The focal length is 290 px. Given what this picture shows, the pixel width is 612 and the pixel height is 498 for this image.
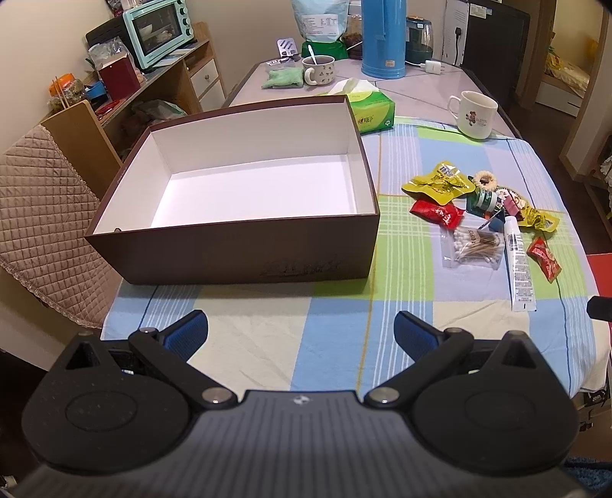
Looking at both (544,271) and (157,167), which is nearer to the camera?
(544,271)

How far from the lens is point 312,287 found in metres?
0.341

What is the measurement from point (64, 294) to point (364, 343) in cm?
91.0

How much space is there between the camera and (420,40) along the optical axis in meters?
0.676

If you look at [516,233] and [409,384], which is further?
[516,233]

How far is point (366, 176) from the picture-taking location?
0.286 metres

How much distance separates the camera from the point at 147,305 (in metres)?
0.348

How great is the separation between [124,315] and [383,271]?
36.2 centimetres

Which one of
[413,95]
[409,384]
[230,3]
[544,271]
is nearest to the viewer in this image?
[409,384]

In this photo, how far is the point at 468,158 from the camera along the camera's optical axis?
454 mm

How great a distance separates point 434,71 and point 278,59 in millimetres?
503

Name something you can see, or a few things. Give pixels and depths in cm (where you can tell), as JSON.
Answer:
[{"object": "white tube", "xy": [516, 264], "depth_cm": 30.4}, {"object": "empty brown box", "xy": [244, 261], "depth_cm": 31.2}, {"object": "padded chair", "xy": [39, 229]}]

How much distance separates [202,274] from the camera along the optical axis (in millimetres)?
336

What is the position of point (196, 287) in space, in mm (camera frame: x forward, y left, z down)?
(357, 137, 58)

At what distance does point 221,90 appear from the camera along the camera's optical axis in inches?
55.33

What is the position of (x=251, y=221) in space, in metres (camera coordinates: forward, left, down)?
(0.257, 0.044, -0.020)

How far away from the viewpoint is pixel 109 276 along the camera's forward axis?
2.902 feet

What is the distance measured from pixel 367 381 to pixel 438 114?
579 millimetres
